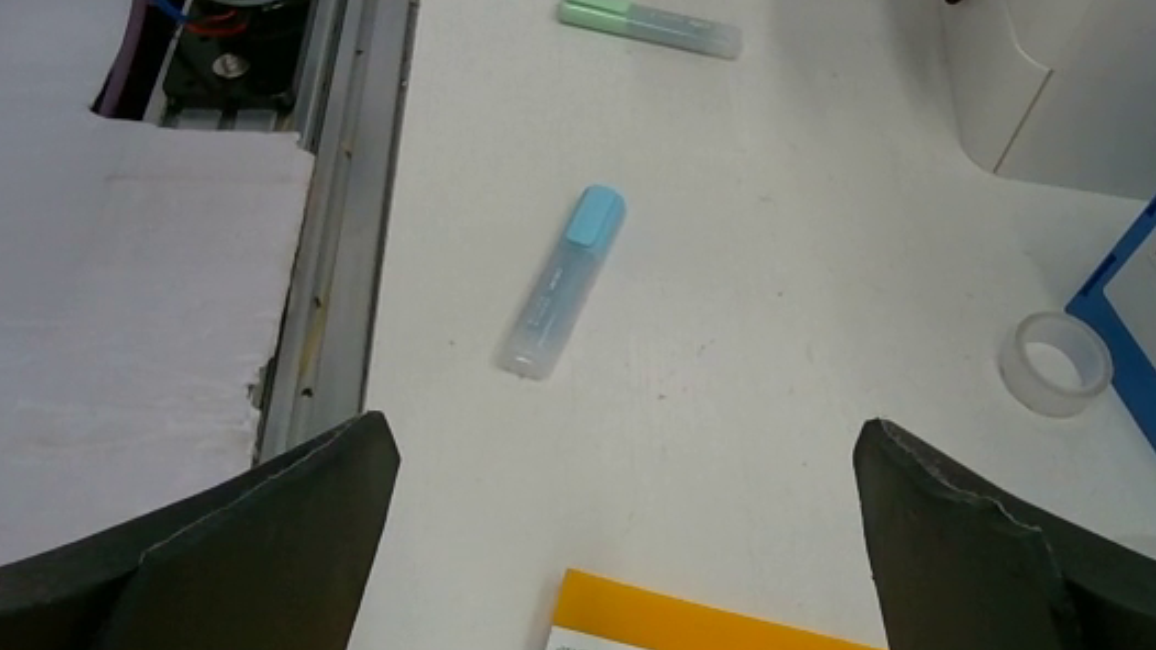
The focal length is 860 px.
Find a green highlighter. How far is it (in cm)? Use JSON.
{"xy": [598, 12], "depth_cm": 54.4}
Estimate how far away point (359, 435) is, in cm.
13.5
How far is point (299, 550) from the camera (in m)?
0.112
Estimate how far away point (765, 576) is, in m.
0.358
